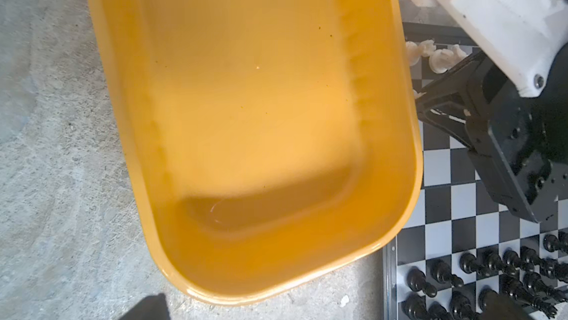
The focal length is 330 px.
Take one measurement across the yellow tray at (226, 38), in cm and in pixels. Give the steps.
Real size ≈ 16.4 cm
Opposite edges: (104, 66), (396, 1)
Apparent size = √((396 − 104)² + (66 − 1)²) = 299 px
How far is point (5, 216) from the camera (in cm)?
19.0
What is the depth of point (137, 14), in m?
0.211
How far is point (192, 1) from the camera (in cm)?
22.5
